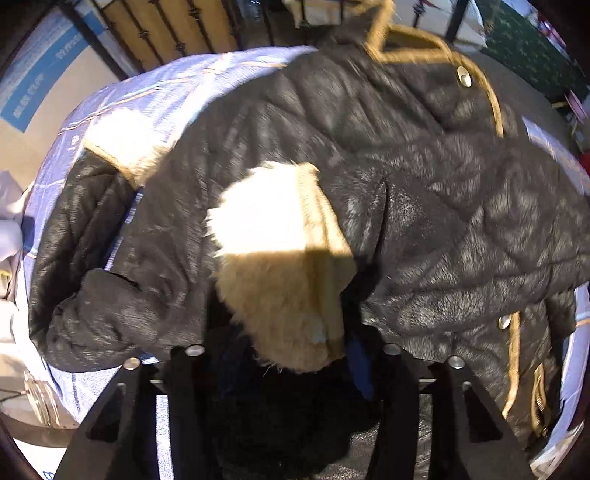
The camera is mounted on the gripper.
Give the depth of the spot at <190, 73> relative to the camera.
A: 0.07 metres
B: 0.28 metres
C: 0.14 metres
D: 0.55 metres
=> B
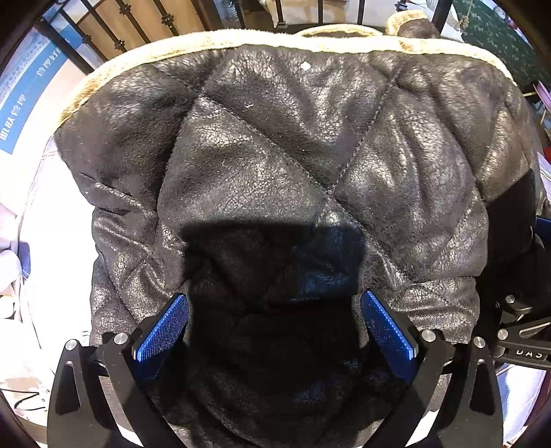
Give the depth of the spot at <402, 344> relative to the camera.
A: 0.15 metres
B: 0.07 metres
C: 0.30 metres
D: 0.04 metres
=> B
